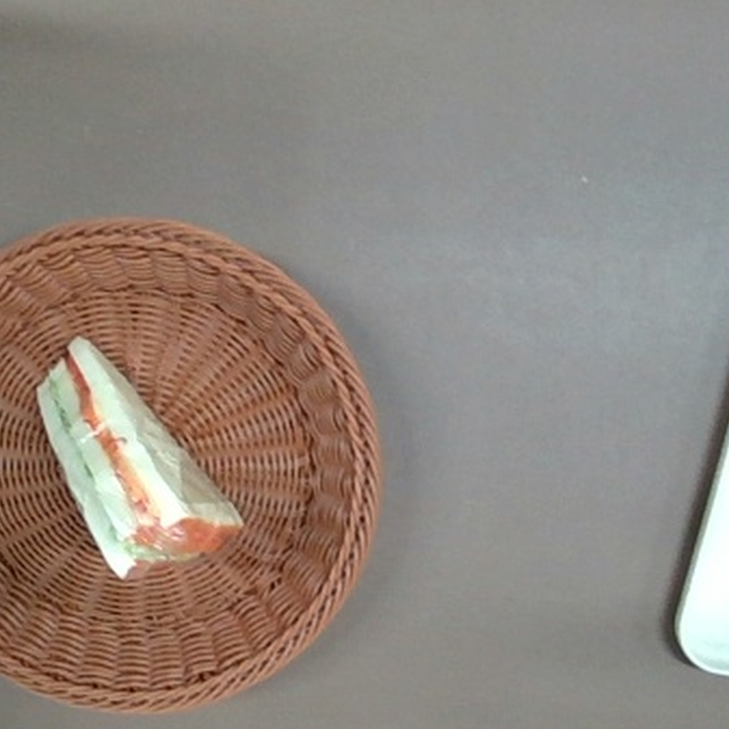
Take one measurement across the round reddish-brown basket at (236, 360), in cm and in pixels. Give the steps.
Actual size ≈ 28.7 cm
Edges: (129, 221), (129, 710)
Size in the image = 710 - 221 = 489 px
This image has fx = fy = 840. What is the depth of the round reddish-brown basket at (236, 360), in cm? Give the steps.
Depth = focal length * actual size / size in the image = 840 * 28.7 / 489 = 49.3 cm
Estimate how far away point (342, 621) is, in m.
0.558
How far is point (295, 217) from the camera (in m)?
0.522
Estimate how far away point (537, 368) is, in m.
0.534
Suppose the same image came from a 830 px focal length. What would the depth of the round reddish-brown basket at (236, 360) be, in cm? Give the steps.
Depth = focal length * actual size / size in the image = 830 * 28.7 / 489 = 48.7 cm
